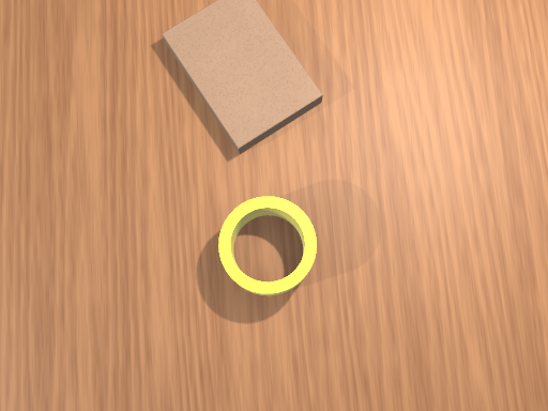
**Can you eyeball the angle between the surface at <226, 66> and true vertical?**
Around 90 degrees.

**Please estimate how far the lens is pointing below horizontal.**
Around 80 degrees.

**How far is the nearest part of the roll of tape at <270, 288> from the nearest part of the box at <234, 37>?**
Around 62 mm.

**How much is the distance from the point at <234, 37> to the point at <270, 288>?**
Around 283 mm.

